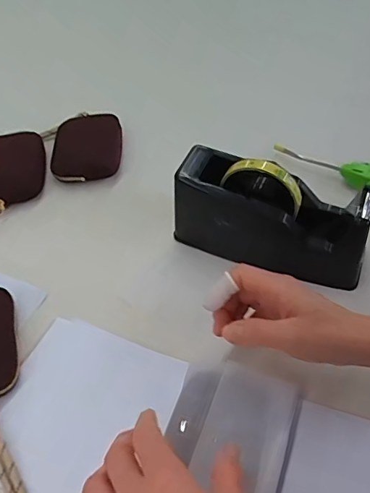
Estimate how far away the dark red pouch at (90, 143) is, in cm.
57.3
